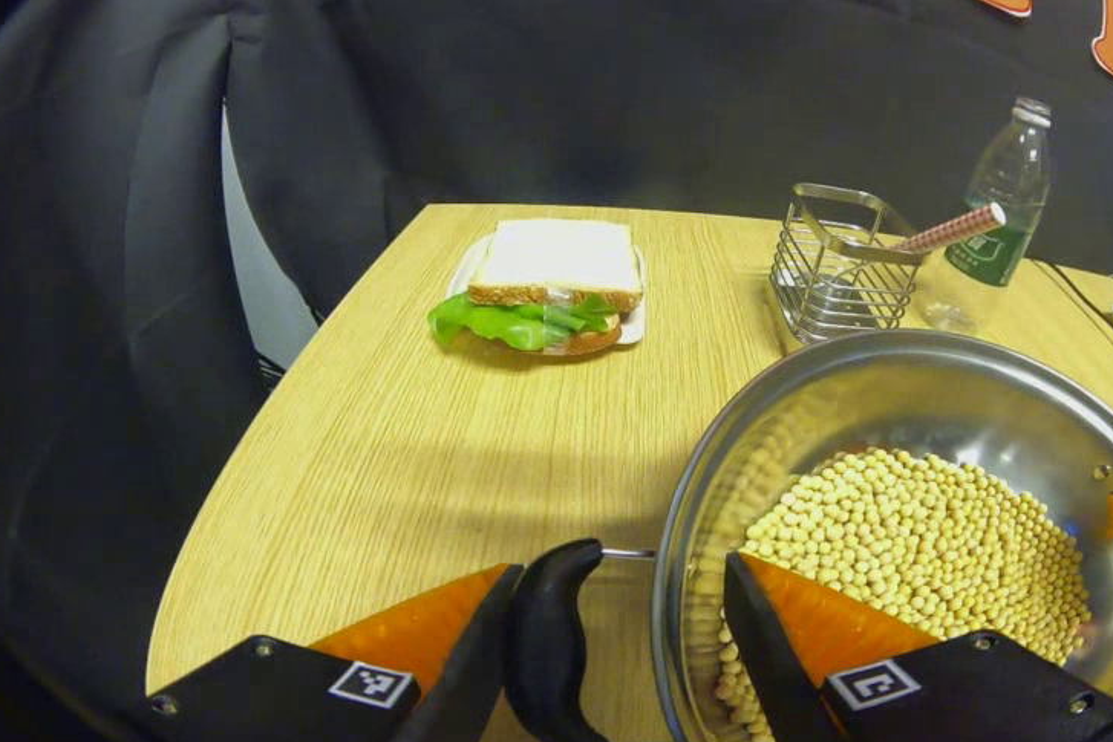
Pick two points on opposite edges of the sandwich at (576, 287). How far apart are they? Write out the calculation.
Real span ≈ 10.2 cm
Endpoints: (468, 283), (641, 290)
Span in the image = √((641 − 468)² + (290 − 283)²) = 173 px
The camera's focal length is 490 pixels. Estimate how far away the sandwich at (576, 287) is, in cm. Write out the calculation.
Depth = focal length × real span / span in the image = 490 × 10.2 / 173 = 28.9 cm
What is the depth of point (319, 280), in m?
0.592
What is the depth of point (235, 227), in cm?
48.7
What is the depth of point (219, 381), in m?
0.493
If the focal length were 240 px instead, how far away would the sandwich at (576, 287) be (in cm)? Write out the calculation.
Depth = focal length × real span / span in the image = 240 × 10.2 / 173 = 14.2 cm
